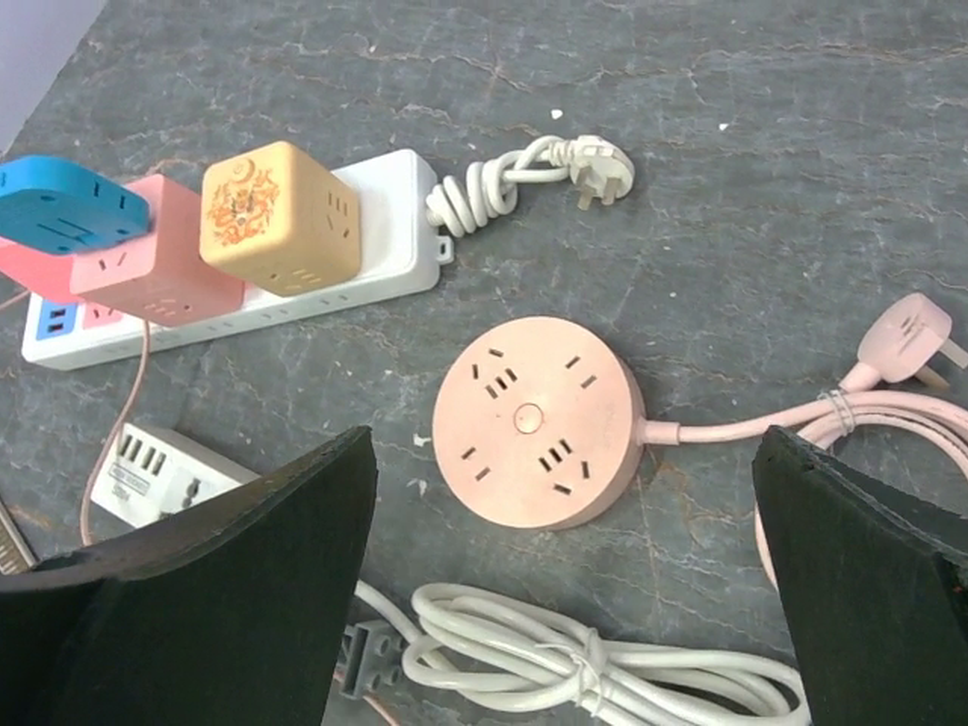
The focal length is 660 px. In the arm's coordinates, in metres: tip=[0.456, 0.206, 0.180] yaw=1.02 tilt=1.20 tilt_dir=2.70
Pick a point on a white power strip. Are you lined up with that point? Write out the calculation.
White power strip: pixel (77, 336)
Where the gripper would land, going straight down: (673, 504)
Error right in the picture ≈ -0.375 m
Error up in the picture ≈ 0.114 m
Picture right, in the arm's axes = (cos(yaw), sin(yaw)) = (cos(1.02), sin(1.02)) = (0.523, 0.852)
Picture up, in the arm's axes = (-sin(yaw), cos(yaw)) = (-0.852, 0.523)
Move = error right * picture right + error up * picture up = -0.375 * (0.523, 0.852) + 0.114 * (-0.852, 0.523) = (-0.293, -0.260) m
Goal = tip + move = (0.456, 0.206) + (-0.293, -0.260) = (0.163, -0.054) m
Length of the move = sqrt((-0.293)^2 + (-0.260)^2) = 0.392 m
Lined up (within 0.02 m)? 0.392 >= 0.02, so no
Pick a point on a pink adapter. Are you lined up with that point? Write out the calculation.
Pink adapter: pixel (540, 427)
Where the gripper would land, going straight down: (673, 504)
Error right in the picture ≈ -0.056 m
Error up in the picture ≈ 0.035 m
Picture right, in the arm's axes = (cos(yaw), sin(yaw)) = (cos(1.02), sin(1.02)) = (0.523, 0.852)
Picture up, in the arm's axes = (-sin(yaw), cos(yaw)) = (-0.852, 0.523)
Move = error right * picture right + error up * picture up = -0.056 * (0.523, 0.852) + 0.035 * (-0.852, 0.523) = (-0.059, -0.029) m
Goal = tip + move = (0.456, 0.206) + (-0.059, -0.029) = (0.397, 0.177) m
Length of the move = sqrt((-0.059)^2 + (-0.029)^2) = 0.066 m
Lined up (within 0.02 m)? 0.066 >= 0.02, so no
